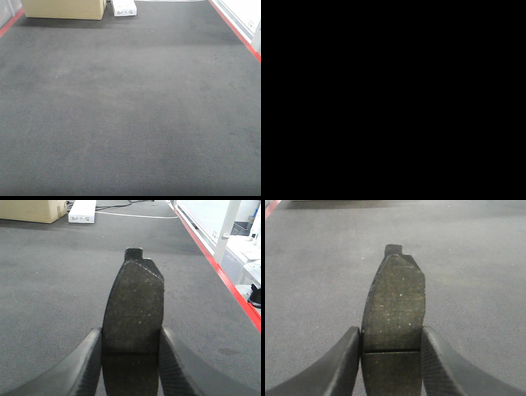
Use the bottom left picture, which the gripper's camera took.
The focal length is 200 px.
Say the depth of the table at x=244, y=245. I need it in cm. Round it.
The camera is 194 centimetres from the table at x=244, y=245.
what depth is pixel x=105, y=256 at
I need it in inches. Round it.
The camera is 31 inches from pixel x=105, y=256.
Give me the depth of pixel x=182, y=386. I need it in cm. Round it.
7 centimetres or so.
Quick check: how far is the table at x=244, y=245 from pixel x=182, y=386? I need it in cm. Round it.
About 221 centimetres, straight-line.
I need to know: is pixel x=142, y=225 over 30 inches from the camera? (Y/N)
Y
